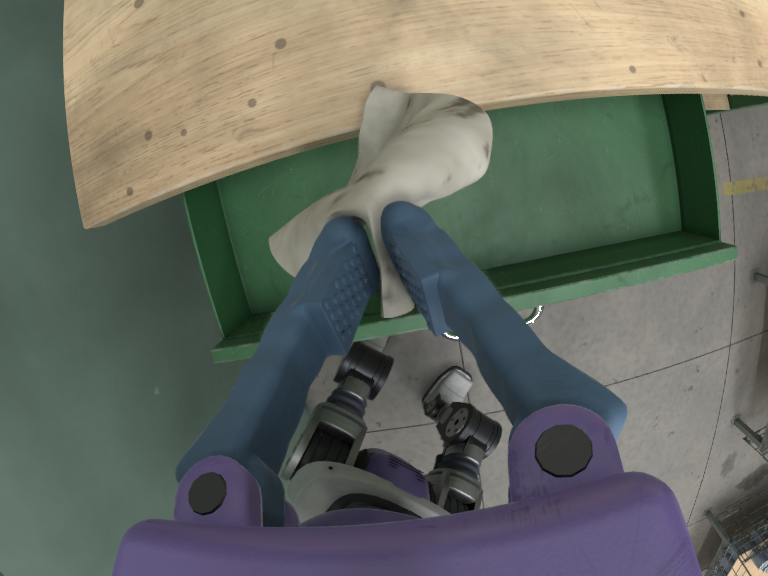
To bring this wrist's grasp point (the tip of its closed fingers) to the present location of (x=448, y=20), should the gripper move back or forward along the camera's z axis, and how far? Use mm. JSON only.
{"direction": "forward", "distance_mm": 131}

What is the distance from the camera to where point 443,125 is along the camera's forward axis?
0.488 feet

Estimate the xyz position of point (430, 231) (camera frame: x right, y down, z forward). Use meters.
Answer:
(0.014, -0.017, 0.113)

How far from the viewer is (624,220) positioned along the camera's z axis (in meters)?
0.434

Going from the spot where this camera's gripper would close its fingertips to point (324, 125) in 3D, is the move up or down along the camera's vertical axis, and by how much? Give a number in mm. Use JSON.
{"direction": "up", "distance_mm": 119}

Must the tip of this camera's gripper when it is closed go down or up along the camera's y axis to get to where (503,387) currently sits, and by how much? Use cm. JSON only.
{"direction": "down", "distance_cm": 3.6}

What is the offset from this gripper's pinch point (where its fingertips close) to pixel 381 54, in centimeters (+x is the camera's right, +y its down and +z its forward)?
(0.0, -17.7, 14.4)

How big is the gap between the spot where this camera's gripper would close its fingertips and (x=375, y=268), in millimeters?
10

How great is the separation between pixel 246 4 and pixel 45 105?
485 mm

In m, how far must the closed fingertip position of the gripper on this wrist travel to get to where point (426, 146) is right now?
0.040

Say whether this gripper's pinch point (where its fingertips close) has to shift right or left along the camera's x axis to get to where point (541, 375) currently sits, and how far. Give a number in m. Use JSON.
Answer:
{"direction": "right", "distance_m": 0.031}

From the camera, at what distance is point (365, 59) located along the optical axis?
28.1 centimetres

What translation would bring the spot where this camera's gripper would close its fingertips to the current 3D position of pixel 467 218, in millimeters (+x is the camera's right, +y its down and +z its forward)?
(103, -68, 321)

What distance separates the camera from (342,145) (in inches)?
17.61

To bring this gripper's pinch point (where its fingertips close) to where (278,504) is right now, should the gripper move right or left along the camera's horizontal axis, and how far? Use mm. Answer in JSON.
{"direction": "left", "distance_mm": 20}

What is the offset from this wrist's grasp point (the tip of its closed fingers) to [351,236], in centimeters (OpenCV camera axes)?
(-0.8, 0.0, -1.6)

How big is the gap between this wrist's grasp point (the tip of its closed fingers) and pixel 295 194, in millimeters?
365

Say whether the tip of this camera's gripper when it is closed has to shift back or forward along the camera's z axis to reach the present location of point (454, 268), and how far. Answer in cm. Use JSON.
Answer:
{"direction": "back", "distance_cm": 3.8}

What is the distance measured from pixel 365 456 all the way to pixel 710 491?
2.074m
